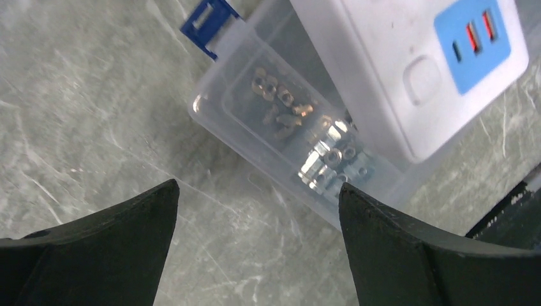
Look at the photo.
Q1. Checking: how far is pixel (x=207, y=18) from my camera right now? Reply in plain English.
A1. Pixel (x=207, y=18) is at a depth of 0.138 meters.

Q2. Of pixel (x=432, y=102) and pixel (x=205, y=276), which is a longer way from the camera? Reply in plain English.
A2. Between pixel (x=432, y=102) and pixel (x=205, y=276), the one lying at greater depth is pixel (x=205, y=276).

Q3. Who's closer to the camera, pixel (x=342, y=35) or pixel (x=256, y=144)? Reply in plain English.
A3. Between pixel (x=342, y=35) and pixel (x=256, y=144), the lens is nearest to pixel (x=342, y=35).

Q4. distance camera pixel (x=182, y=57)
Reply in plain English.
A4. Pixel (x=182, y=57) has a depth from the camera of 0.166 meters.

